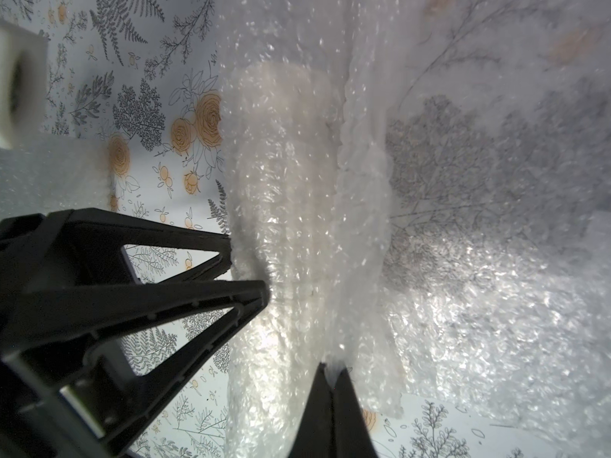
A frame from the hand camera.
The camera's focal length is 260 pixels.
Would you say the spot at (85,216) sits under 20 cm away from the camera? Reply YES or NO.
YES.
Tell me by how much the spot at (211,100) is farther from the camera than the spot at (560,66). Use centimeters.
11.2 cm.
Does the spot at (406,195) sit beyond the 30 cm mark from the camera? Reply YES or NO.
NO.
Which of the spot at (406,266) and the spot at (313,115) is at the front, depth-wise?
The spot at (313,115).
camera to the spot at (395,233) distance pls
Use centimeters.
15.2 cm.
